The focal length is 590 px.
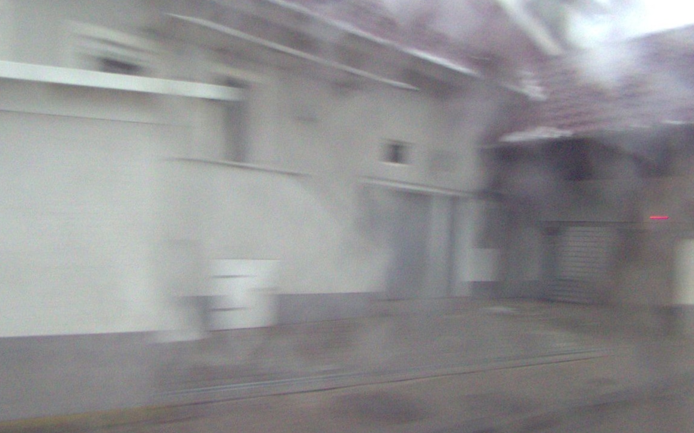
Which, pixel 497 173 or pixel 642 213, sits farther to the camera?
pixel 497 173

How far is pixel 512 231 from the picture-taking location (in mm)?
15280

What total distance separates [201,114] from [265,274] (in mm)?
2508

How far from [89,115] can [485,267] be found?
455 inches

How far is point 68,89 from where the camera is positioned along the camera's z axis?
162 inches

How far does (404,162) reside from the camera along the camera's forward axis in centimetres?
1213

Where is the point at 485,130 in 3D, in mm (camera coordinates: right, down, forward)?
(3030, -1809, 13602)

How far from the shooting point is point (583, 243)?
568 inches

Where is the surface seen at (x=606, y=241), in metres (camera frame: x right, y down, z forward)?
(6.54, 0.64, 15.83)

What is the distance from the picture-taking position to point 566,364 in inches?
283

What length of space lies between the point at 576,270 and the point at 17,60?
43.6 feet

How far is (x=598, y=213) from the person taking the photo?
14310 millimetres

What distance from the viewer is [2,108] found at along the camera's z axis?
3.84 metres

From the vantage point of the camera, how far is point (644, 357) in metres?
7.90

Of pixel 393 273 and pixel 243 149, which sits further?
pixel 393 273

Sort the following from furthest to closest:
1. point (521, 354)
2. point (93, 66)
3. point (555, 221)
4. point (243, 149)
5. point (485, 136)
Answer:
1. point (555, 221)
2. point (485, 136)
3. point (243, 149)
4. point (521, 354)
5. point (93, 66)

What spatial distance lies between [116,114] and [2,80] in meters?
0.78

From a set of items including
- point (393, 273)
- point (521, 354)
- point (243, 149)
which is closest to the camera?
point (521, 354)

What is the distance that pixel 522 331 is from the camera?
8990 millimetres

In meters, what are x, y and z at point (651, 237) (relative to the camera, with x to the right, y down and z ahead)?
(7.31, 0.53, 15.17)

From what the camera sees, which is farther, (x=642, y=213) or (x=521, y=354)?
(x=642, y=213)

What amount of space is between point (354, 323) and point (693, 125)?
23.2ft

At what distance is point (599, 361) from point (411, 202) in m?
5.83
